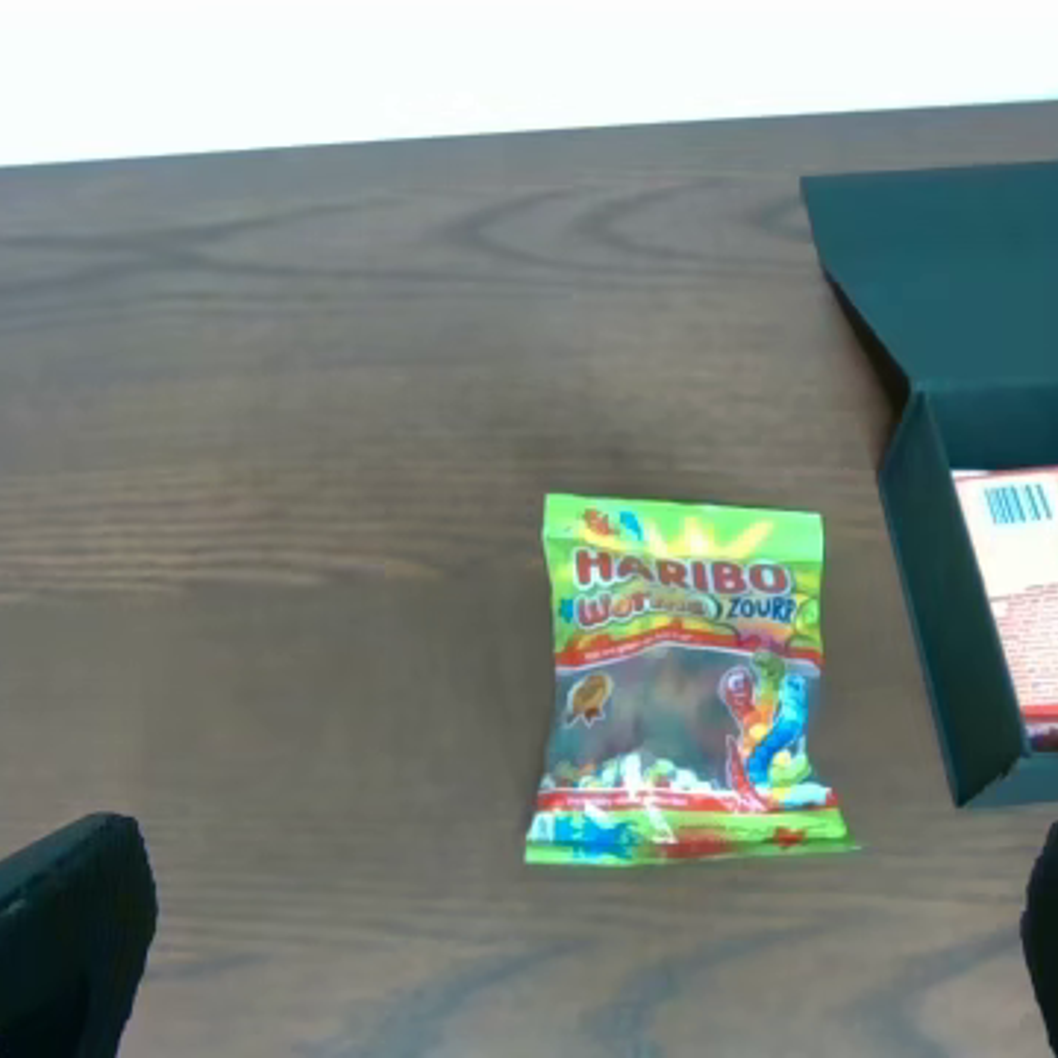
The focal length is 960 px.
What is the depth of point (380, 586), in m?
0.505
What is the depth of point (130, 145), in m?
0.680
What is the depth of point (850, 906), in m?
0.417
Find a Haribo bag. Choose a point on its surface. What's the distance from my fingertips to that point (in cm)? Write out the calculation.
Where the fingertips would meet: pixel (571, 869), depth ≈ 9.5 cm
Haribo bag: pixel (686, 583), depth ≈ 46.3 cm
Forward = object depth - fingertip depth = 46.3 - 9.5 = 36.8 cm
Right of the fingertips ≈ 5.2 cm
Down from the fingertips ≈ -0.9 cm
Straight-line distance = √(forward² + right² + down²) = √(36.8² + 5.2² + (-0.9)²) = 37.2 cm
